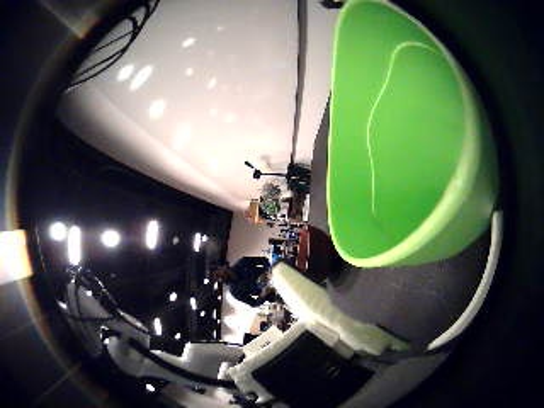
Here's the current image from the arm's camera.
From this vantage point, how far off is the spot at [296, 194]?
159.6 cm
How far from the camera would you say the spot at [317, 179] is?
68.5 cm
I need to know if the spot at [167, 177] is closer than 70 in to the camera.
no
